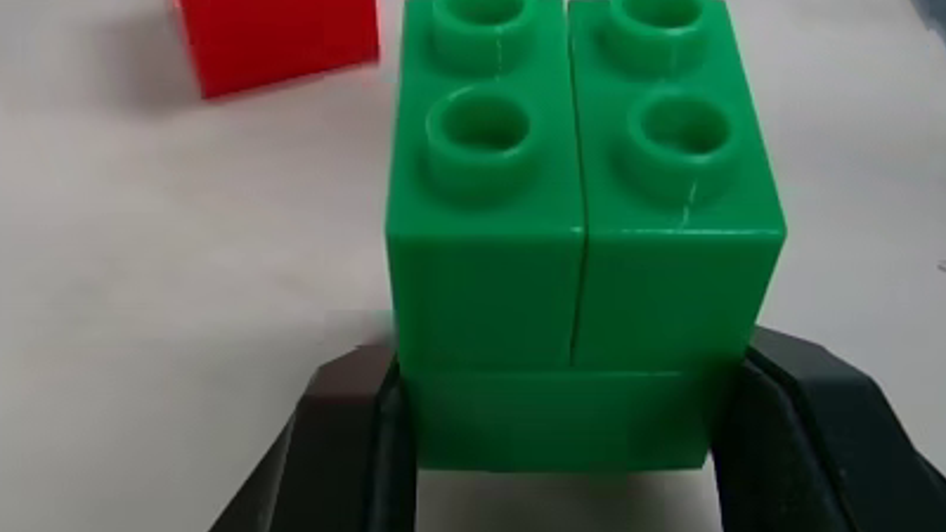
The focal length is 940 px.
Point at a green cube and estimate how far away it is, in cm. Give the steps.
Location: (483, 209)
Edges: (391, 172), (580, 172)
Span in the image = 580 - 391 = 189 px
Physical span ≈ 1.7 cm
Depth = focal length × physical span / span in the image = 940 × 1.7 / 189 = 8.5 cm
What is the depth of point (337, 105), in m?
0.162
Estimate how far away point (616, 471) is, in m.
0.106
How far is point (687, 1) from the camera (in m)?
0.092
